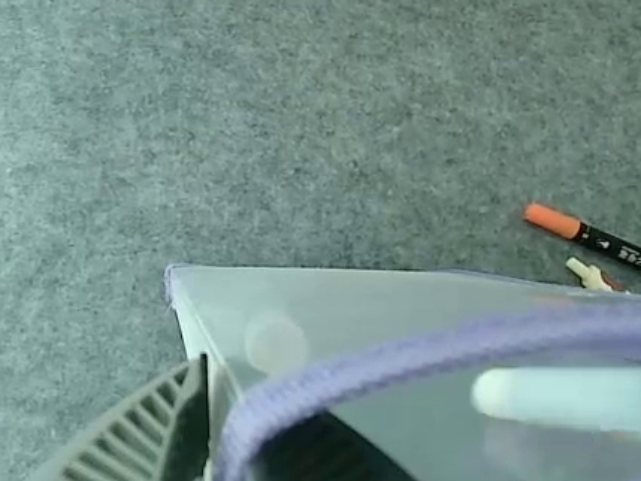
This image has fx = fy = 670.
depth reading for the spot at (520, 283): 32.8 cm
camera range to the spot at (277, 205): 31.9 cm
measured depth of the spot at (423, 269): 32.7 cm
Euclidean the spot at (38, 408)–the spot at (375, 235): 16.9 cm
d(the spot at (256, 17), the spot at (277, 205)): 10.5 cm
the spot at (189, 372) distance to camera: 13.3 cm
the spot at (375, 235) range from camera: 32.6 cm
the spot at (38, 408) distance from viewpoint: 26.1 cm
